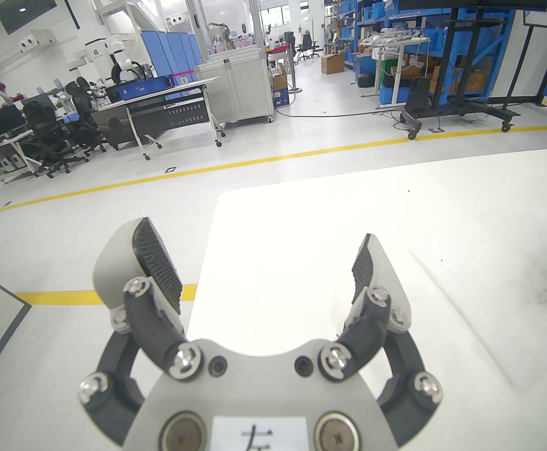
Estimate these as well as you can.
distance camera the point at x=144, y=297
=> Approx. 0.08 meters
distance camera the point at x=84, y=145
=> Approx. 3.58 meters
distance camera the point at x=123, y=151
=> Approx. 3.27 meters
